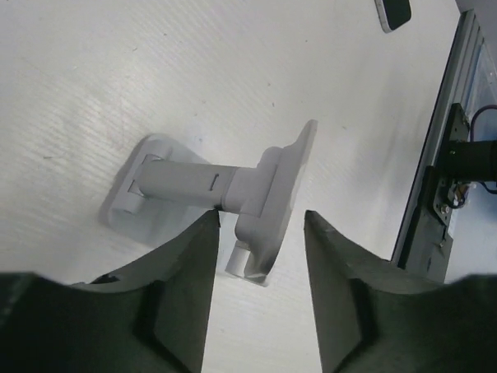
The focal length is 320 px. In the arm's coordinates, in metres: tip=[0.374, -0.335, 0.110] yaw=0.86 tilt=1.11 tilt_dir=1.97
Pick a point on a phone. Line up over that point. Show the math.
Phone: pixel (391, 1)
Going straight down, the gripper lands at: (174, 211)
Offset right in the image ≈ 0.268 m
Offset up in the image ≈ 0.248 m
Image right, in the arm's axes = (cos(yaw), sin(yaw)) = (cos(0.86), sin(0.86)) = (0.652, 0.758)
Image up, in the arm's axes = (-sin(yaw), cos(yaw)) = (-0.758, 0.652)
Move = offset right × image right + offset up × image up = 0.268 × (0.652, 0.758) + 0.248 × (-0.758, 0.652) = (-0.013, 0.365) m
New position = tip + move = (0.374, -0.335) + (-0.013, 0.365) = (0.361, 0.030) m
Length of the move = √((-0.013)² + 0.365²) = 0.365 m
Lined up before moving (within 0.02 m)? 0.365 ≥ 0.02, so no
